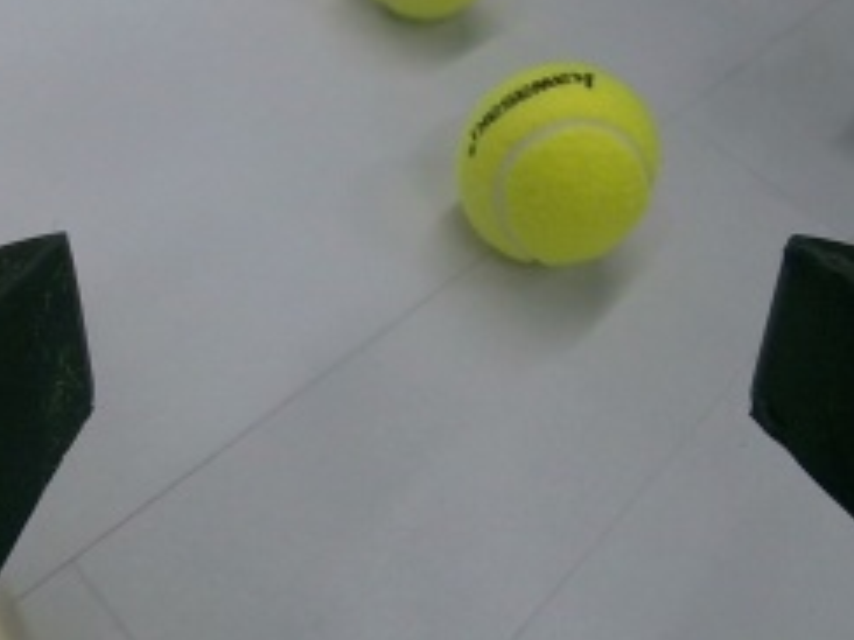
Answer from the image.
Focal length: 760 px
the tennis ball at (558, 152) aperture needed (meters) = 0.06
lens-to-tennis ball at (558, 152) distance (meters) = 0.23
